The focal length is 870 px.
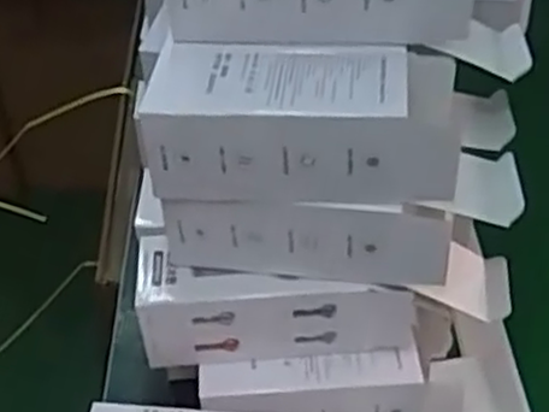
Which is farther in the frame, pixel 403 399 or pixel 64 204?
pixel 64 204

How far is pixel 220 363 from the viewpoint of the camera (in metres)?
0.640

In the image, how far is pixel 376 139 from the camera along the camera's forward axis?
1.693 ft

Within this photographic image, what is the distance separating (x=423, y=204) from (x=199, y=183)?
0.143 meters

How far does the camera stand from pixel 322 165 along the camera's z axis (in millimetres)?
537

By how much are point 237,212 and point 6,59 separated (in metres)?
1.536

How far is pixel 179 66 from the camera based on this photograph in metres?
0.564

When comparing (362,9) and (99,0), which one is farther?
(99,0)

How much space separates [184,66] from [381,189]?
0.150 meters

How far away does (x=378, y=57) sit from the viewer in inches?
21.98

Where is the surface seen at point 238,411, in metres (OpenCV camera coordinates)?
(-0.026, 0.147, 0.618)

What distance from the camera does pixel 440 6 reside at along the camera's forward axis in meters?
0.542

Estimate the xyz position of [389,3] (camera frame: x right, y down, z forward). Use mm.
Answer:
(71, -126, 545)

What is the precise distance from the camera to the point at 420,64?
573 mm

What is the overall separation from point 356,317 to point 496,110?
0.600 ft

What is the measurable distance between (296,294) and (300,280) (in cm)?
1.0

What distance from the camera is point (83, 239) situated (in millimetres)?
1981

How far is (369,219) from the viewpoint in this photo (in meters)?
0.560

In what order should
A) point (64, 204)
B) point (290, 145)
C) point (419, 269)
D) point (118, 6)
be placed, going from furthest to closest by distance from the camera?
1. point (64, 204)
2. point (118, 6)
3. point (419, 269)
4. point (290, 145)

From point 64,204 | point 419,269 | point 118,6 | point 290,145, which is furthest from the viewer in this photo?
point 64,204

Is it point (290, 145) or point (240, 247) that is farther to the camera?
point (240, 247)

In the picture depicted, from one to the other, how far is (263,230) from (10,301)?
1.397 metres

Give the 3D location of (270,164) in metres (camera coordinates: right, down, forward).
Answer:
(-0.003, -0.026, 0.542)
